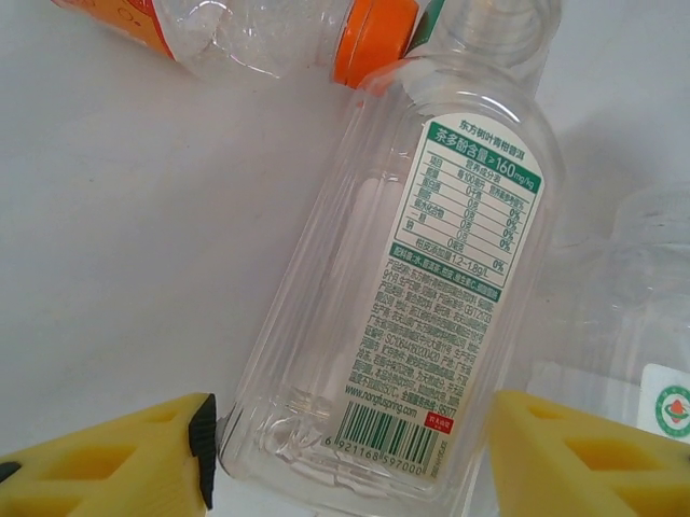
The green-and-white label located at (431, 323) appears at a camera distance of 8.8 centimetres.
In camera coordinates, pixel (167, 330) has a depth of 13.9 centimetres.
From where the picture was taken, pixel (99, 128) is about 14.9 centimetres away.
